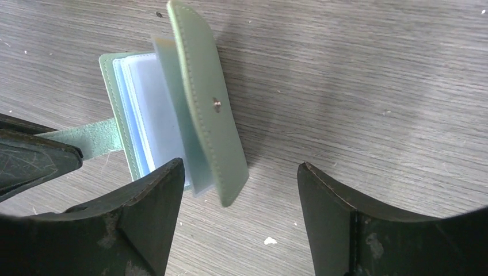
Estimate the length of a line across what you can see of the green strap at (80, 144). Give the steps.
Physical span: about 2.0 cm
Edges: (76, 127), (84, 160)
Span in pixels = sqrt((84 - 76)^2 + (160 - 127)^2) = 34 px
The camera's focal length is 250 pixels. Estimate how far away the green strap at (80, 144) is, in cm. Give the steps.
Distance = focal length * physical span / span in pixels = 250 * 2.0 / 34 = 14.7 cm
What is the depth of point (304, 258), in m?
0.195
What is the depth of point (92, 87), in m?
0.235
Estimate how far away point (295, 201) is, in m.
0.190
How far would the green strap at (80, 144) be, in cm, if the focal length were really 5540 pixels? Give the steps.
Distance = focal length * physical span / span in pixels = 5540 * 2.0 / 34 = 325.9 cm
